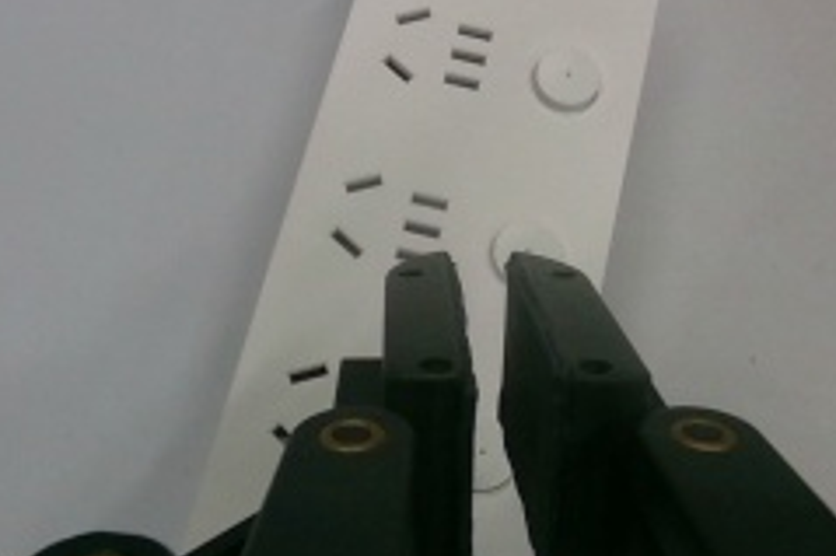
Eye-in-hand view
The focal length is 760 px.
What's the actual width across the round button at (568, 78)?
around 1.5 cm
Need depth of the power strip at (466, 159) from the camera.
around 16.6 cm
